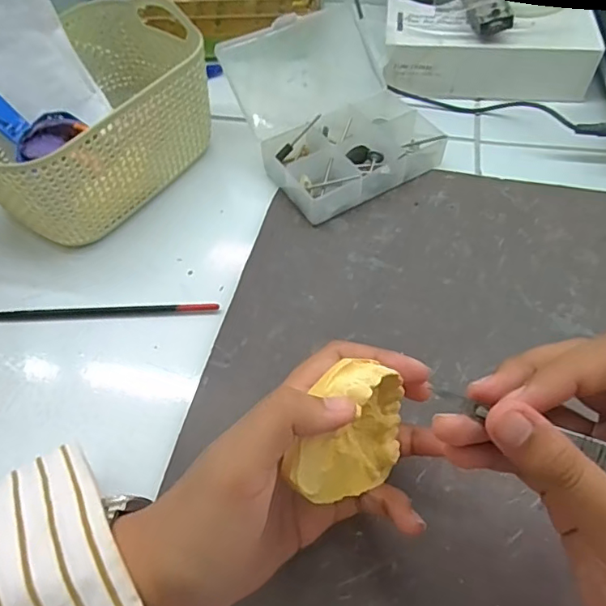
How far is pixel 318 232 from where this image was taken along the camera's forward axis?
1.170 ft

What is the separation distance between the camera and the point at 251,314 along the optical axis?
1.057ft

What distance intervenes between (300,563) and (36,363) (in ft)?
0.62

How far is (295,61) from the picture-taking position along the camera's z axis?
0.39 metres

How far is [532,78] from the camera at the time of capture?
1.370 ft

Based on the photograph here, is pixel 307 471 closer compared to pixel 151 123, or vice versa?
pixel 307 471

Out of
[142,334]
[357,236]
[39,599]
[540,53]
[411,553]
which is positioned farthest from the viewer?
[540,53]

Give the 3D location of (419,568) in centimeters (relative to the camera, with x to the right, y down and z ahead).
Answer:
(5.4, 12.3, 24.3)

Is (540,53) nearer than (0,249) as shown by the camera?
No

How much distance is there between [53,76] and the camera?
365 millimetres

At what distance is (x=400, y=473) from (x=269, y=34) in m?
0.32

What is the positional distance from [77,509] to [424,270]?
0.23m

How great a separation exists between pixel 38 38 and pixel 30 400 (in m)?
0.24

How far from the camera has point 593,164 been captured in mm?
387

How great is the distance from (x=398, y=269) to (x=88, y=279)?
7.99 inches

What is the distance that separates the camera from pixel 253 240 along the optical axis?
0.35 meters

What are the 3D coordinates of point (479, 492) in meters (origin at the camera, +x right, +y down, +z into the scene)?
(0.088, 0.095, 0.261)

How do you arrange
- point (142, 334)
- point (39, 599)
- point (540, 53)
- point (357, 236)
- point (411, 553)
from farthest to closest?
1. point (540, 53)
2. point (357, 236)
3. point (142, 334)
4. point (411, 553)
5. point (39, 599)

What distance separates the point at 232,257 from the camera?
349 millimetres

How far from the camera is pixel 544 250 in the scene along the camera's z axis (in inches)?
13.46

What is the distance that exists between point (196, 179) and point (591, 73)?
1.031ft

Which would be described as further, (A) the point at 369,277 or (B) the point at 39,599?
(A) the point at 369,277

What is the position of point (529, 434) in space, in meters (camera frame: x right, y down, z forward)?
(0.070, 0.041, 0.162)
